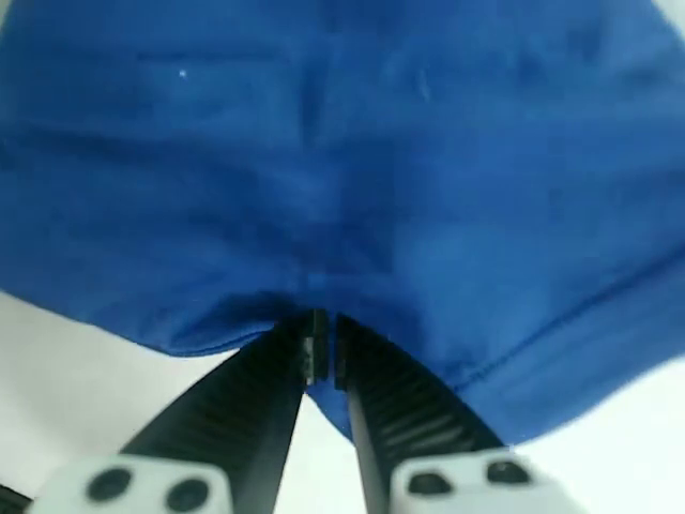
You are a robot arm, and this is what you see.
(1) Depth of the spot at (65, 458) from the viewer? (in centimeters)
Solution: Close to 22.8 centimeters.
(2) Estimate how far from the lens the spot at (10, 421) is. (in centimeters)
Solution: Its depth is about 21.8 centimeters.
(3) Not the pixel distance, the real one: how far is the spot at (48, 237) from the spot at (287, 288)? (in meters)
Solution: Roughly 0.072 meters.
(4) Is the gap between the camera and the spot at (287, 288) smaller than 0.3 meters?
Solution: Yep.
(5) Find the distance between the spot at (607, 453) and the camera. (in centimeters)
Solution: Estimated at 18.4 centimeters.
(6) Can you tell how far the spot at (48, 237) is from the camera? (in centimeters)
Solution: The camera is 14.4 centimeters from the spot at (48, 237).
